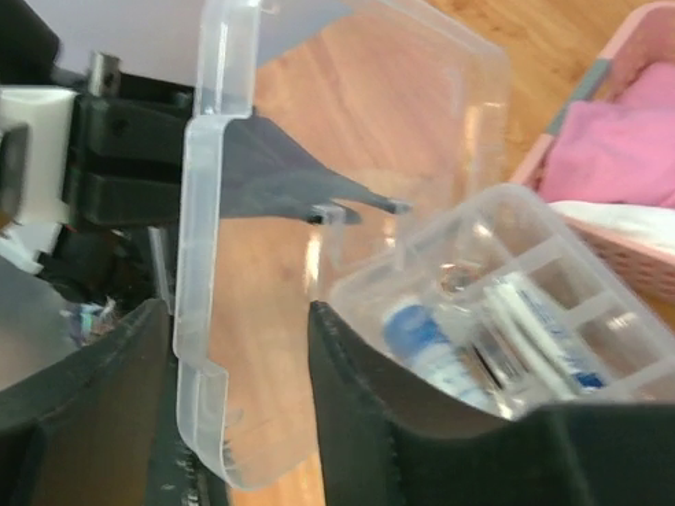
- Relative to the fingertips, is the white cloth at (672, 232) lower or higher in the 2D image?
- In the 2D image, the white cloth at (672, 232) appears higher than the fingertips.
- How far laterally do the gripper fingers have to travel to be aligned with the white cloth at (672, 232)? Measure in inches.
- Best guess: 11in right.
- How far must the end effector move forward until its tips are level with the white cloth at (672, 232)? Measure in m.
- 0.14m more.
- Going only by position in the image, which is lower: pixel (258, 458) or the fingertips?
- In the image, pixel (258, 458) appears lower than the fingertips.
